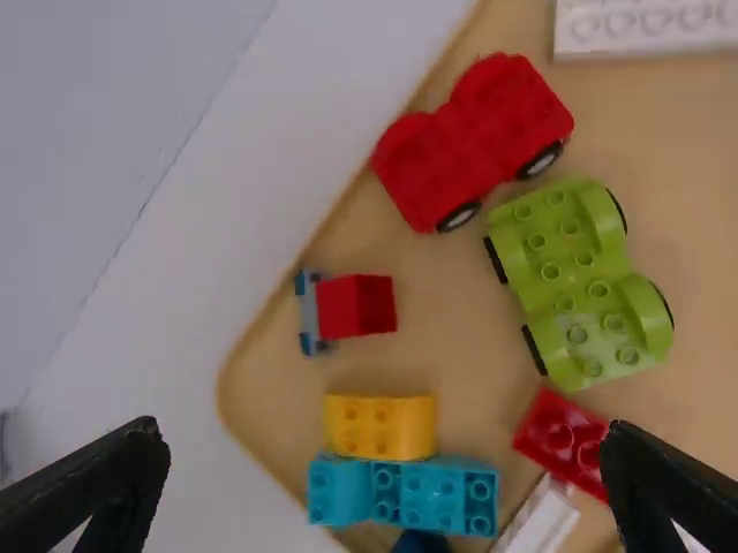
**Question:** Estimate the yellow block at (381, 427)'s real width, not how big it looks in the image. [mm] Roughly is fine.
**Answer:** 33mm.

**Question:** What is the depth value of the teal block at (404, 497) (mm)? Roughly is fine.
**Answer:** 234mm.

**Question:** How long is the yellow block at (381, 427) in actual size (mm)? Roughly is fine.
**Answer:** 63mm.

**Question:** Report the depth value at the red block at (562, 442). [mm] Roughly is fine.
**Answer:** 209mm.

**Question:** From this vantage point, how far off is the yellow block at (381, 427) (mm)? Roughly is fine.
**Answer:** 239mm.

